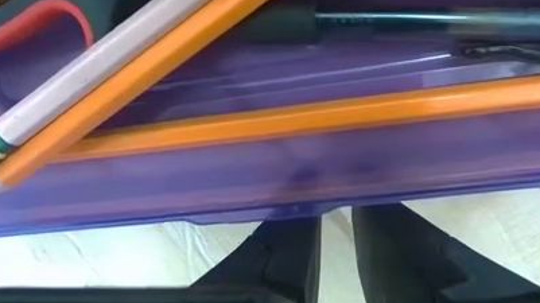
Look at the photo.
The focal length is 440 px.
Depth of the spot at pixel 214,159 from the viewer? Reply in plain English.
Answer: The spot at pixel 214,159 appears at a camera distance of 4.7 in.
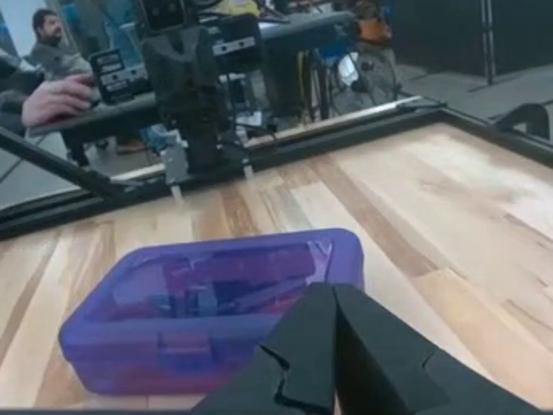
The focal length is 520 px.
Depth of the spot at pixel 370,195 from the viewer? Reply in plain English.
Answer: The spot at pixel 370,195 appears at a camera distance of 23.9 in.
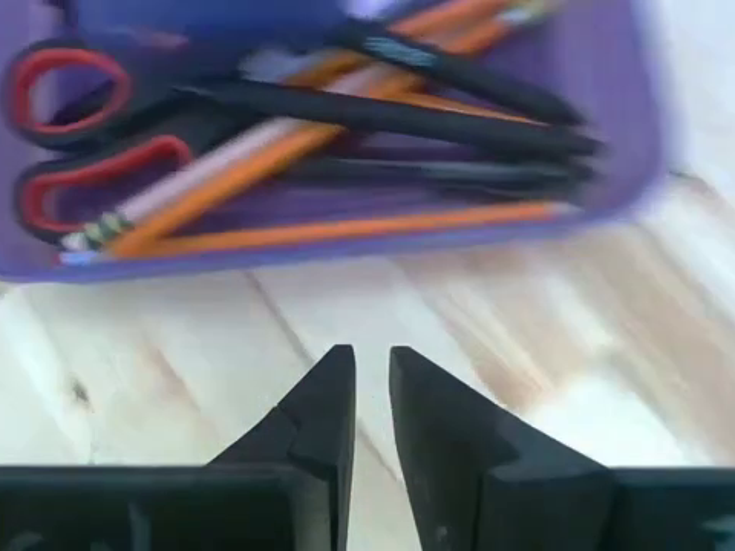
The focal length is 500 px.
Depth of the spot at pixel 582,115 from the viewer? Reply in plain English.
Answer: The spot at pixel 582,115 appears at a camera distance of 7.4 in.
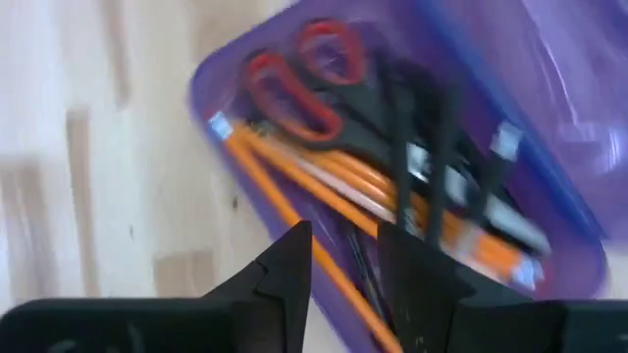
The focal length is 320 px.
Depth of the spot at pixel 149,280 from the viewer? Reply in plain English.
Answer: The spot at pixel 149,280 appears at a camera distance of 7.6 in.
